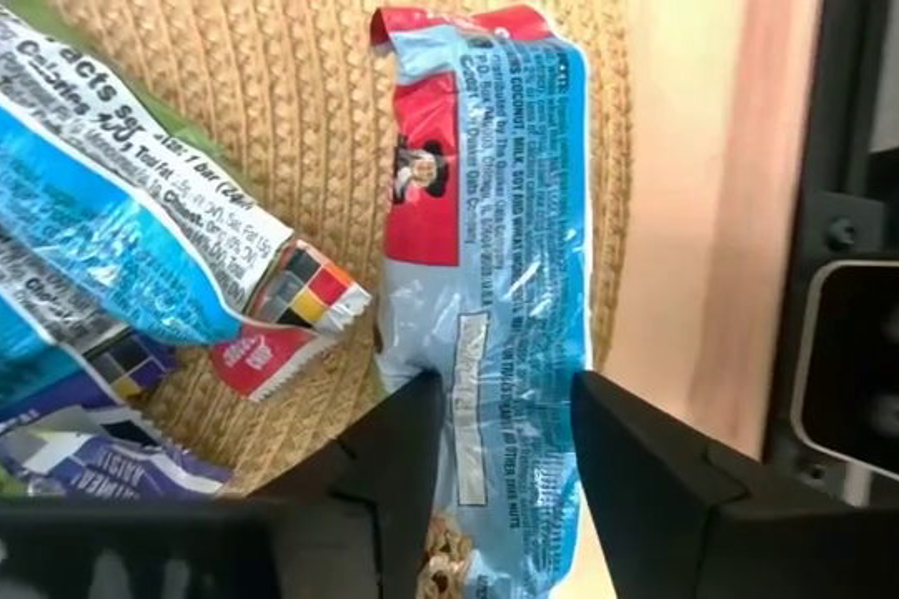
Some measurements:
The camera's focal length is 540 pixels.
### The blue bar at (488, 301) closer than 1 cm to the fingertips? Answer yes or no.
No

